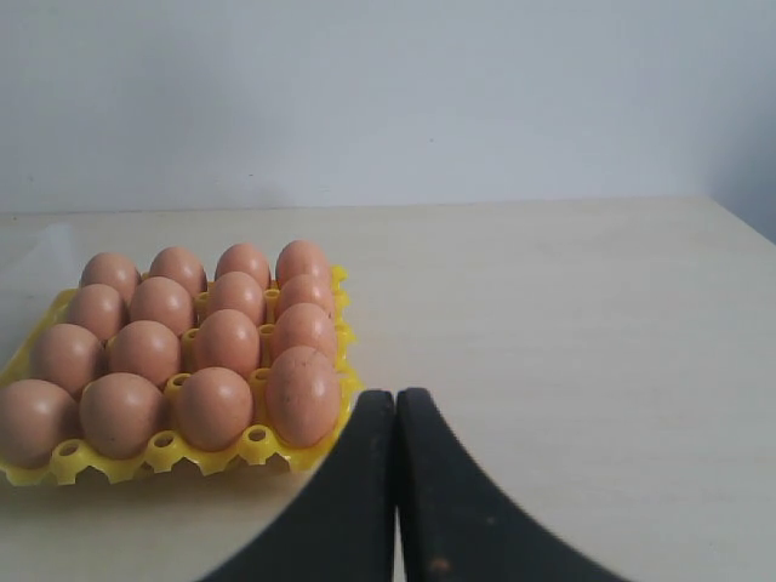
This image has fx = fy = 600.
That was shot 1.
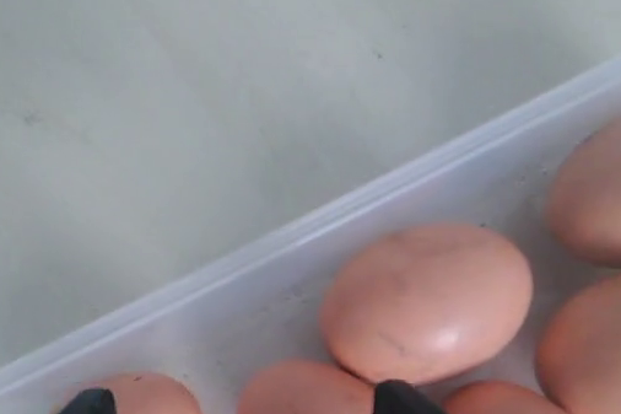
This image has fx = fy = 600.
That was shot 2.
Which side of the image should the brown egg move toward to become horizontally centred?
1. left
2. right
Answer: 1.
